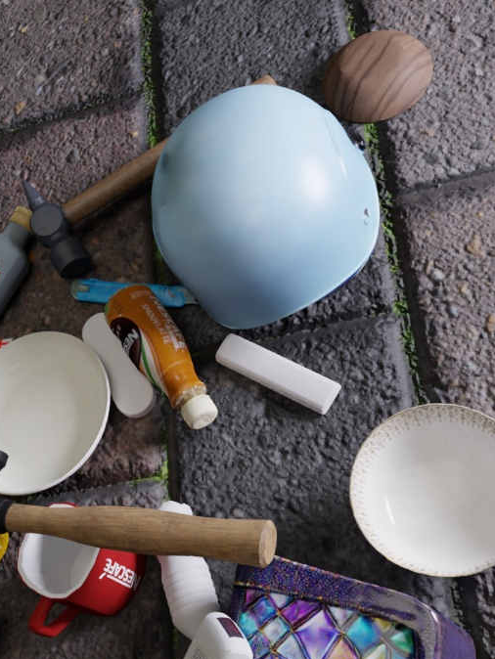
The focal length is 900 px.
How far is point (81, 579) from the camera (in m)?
0.78
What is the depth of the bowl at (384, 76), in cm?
96.6
